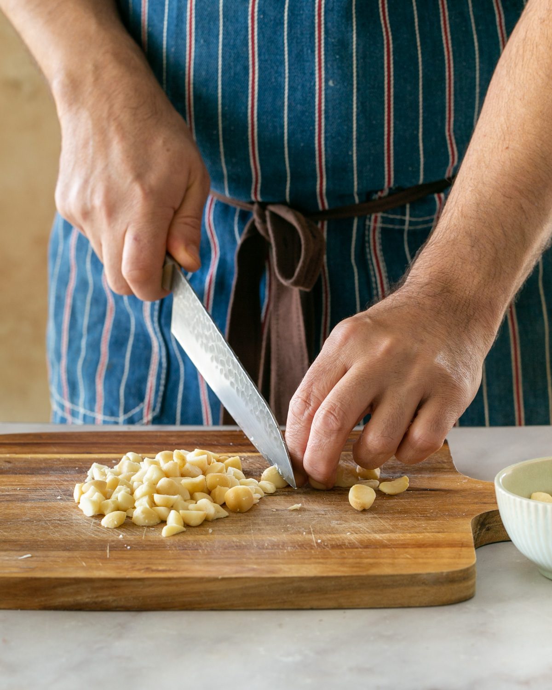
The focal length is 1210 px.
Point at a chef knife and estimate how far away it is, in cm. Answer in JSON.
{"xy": [223, 370], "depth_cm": 80.5}
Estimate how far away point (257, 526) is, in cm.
69.2
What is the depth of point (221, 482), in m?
0.728
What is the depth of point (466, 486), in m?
0.739
